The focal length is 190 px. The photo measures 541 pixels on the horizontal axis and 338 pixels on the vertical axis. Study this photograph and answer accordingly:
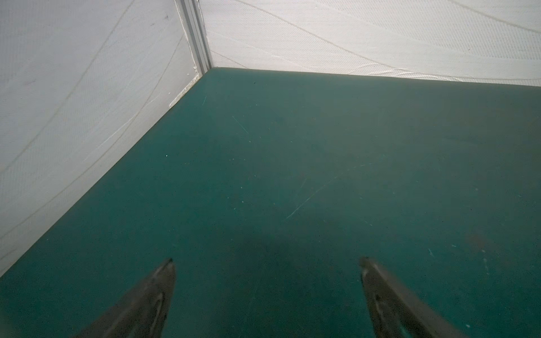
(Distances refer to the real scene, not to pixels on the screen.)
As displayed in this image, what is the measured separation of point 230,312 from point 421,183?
8.38 inches

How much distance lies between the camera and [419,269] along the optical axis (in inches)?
5.81

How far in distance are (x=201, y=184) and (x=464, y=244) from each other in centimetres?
25.1

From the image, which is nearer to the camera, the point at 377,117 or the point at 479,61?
the point at 377,117

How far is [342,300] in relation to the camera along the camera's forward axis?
0.14m

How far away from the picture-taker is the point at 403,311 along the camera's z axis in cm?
6.8

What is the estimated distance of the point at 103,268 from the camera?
16.6 centimetres

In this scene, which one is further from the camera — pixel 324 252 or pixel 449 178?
pixel 449 178

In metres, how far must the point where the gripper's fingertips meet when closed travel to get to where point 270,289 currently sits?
0.07

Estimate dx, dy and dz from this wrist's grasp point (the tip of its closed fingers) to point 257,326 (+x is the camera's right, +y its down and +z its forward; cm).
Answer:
(-0.7, 5.7, 3.8)

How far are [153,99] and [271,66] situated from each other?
0.770ft

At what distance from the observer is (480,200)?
0.18 m

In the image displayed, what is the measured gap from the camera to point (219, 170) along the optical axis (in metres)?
0.23

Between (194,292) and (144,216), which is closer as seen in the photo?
(194,292)

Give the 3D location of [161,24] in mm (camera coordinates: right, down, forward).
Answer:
(-197, -241, 350)

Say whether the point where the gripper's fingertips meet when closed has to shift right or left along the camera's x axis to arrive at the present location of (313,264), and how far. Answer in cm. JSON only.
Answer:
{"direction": "right", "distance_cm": 3.7}

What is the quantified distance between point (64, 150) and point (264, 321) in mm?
292

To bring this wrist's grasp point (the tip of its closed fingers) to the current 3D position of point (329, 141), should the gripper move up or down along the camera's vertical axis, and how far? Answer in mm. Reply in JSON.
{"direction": "up", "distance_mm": 77}

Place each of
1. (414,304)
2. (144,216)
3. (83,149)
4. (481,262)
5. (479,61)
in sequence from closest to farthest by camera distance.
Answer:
(414,304) < (481,262) < (144,216) < (83,149) < (479,61)

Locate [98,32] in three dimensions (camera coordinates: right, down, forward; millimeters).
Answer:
(-232, -167, 257)

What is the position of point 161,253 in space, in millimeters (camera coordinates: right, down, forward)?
(-96, 76, 171)

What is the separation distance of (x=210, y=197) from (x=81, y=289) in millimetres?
122

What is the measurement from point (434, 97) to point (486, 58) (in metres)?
0.11

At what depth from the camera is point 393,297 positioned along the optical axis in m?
0.07

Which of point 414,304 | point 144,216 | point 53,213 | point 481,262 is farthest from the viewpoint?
point 53,213

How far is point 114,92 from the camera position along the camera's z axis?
28.4cm

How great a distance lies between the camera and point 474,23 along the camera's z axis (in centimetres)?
27.6
